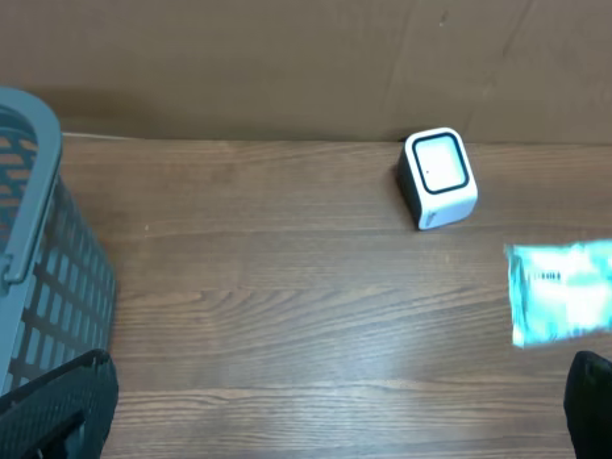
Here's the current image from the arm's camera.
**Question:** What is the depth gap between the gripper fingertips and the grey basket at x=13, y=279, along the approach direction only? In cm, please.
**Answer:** 17.2 cm

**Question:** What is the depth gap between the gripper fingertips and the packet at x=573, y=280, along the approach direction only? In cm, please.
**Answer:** 21.0 cm

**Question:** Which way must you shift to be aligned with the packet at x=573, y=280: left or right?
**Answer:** right

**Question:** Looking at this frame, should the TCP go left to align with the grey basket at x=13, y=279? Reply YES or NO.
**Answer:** YES

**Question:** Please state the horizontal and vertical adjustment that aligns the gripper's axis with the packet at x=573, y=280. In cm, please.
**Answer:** 18.5 cm right; 11.5 cm down

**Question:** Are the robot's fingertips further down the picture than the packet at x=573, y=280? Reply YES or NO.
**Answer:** YES

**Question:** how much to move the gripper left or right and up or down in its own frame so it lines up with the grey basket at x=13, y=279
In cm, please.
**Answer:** 22.2 cm left; 9.0 cm down

